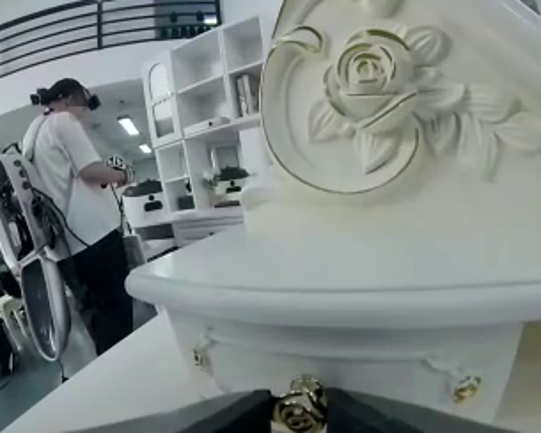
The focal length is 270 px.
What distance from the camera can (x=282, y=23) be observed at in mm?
192

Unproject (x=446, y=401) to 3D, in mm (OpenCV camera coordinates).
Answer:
(75, 78, 83)

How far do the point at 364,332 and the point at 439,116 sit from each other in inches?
6.08

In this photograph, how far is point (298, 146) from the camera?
20.3cm

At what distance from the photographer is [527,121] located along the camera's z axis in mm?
136

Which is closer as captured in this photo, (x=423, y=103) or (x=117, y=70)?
(x=423, y=103)

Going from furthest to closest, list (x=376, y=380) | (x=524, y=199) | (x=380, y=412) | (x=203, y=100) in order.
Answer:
(x=203, y=100)
(x=524, y=199)
(x=376, y=380)
(x=380, y=412)

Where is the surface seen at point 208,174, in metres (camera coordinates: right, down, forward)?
(-0.455, -0.310, 1.980)

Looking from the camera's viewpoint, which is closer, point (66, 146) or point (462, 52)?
point (462, 52)

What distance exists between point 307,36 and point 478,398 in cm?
25.0

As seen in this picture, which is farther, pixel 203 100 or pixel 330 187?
pixel 203 100

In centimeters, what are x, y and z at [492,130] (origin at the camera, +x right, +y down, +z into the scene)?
(14.9, -6.6, 14.9)

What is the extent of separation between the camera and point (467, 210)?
0.160 m

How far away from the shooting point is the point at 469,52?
0.478ft

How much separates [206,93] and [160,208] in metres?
1.153

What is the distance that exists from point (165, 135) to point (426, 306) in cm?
211.6

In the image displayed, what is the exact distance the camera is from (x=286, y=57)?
0.640 ft

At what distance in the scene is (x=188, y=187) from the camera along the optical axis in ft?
6.602

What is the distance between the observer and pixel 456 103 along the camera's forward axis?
0.510 feet

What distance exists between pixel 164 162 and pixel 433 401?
7.130ft

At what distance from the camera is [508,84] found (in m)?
0.137

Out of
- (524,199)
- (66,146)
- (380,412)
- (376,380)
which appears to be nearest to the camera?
(380,412)

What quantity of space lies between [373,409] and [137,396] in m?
0.171
